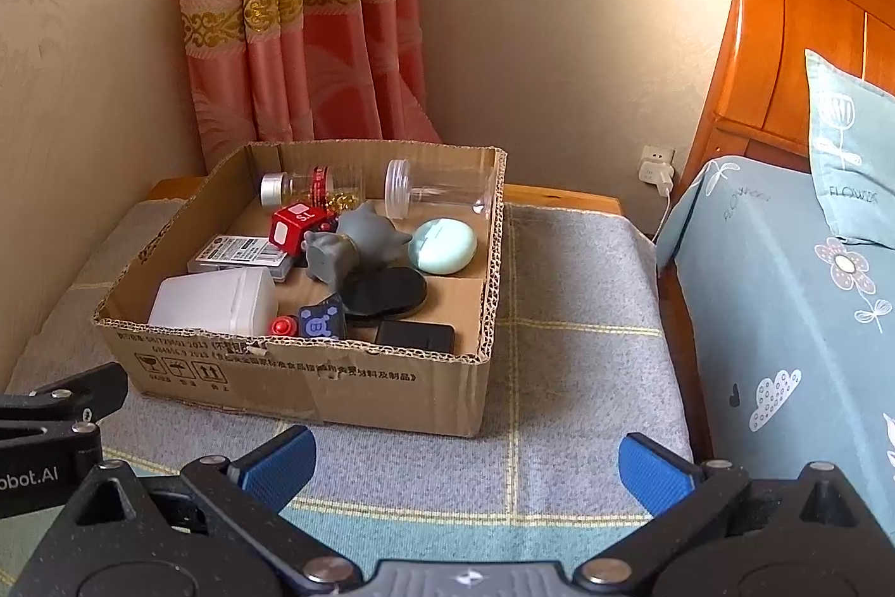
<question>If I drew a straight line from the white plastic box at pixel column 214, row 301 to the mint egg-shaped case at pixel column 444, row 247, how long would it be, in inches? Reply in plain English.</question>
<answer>The segment joining the white plastic box at pixel column 214, row 301 and the mint egg-shaped case has a length of 6.7 inches.</answer>
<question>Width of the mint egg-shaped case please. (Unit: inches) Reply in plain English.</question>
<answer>A grasp on the mint egg-shaped case requires a jaw opening of about 2.0 inches.</answer>
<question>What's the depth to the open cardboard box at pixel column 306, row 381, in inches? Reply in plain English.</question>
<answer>The camera is separated from the open cardboard box at pixel column 306, row 381 by 9.6 inches.</answer>
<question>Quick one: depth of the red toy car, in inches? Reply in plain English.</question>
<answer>The photo places the red toy car at a depth of 13.0 inches.</answer>
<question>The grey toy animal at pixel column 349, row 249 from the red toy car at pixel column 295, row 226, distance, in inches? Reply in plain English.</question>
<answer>The actual distance between the grey toy animal and the red toy car is close to 2.1 inches.</answer>
